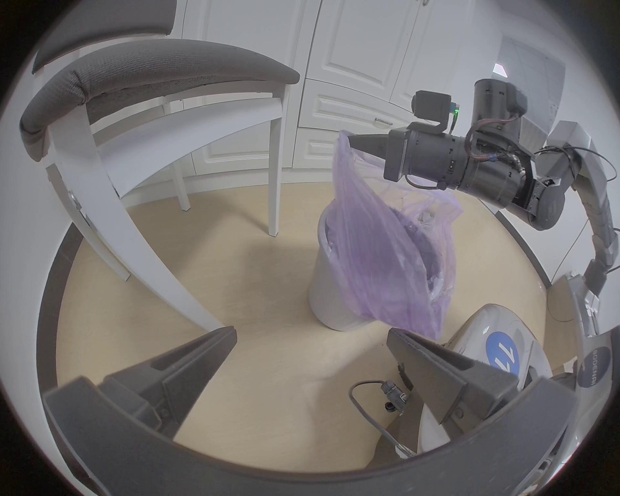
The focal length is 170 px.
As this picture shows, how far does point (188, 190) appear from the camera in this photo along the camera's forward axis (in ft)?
1.93

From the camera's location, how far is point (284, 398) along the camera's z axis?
0.882 ft

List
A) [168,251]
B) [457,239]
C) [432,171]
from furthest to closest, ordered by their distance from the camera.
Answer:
[457,239], [168,251], [432,171]

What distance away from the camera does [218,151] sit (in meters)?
0.52

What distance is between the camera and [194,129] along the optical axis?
0.362 feet

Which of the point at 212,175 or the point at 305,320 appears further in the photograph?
the point at 212,175

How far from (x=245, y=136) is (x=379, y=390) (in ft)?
2.85

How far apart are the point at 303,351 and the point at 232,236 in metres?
0.40

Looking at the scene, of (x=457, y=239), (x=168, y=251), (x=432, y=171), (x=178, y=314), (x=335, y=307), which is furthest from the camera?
(x=457, y=239)

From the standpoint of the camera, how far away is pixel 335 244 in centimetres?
22.6

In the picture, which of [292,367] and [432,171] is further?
[292,367]

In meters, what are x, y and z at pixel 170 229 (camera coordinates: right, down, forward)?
(-0.489, -0.068, 0.478)

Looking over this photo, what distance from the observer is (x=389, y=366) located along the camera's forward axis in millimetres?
335

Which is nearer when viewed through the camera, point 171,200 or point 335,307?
point 335,307

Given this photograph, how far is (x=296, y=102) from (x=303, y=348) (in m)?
0.76

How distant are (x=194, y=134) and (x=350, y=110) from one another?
0.69 metres

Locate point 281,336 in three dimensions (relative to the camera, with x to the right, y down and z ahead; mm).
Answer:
(-65, 201, 353)

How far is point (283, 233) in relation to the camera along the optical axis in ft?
1.82

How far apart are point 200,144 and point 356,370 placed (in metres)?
0.48

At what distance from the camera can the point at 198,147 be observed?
0.402ft

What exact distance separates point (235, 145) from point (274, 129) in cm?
33.9

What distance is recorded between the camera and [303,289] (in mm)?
440

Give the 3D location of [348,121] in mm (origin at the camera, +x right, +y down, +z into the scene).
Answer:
(161, -530, 587)
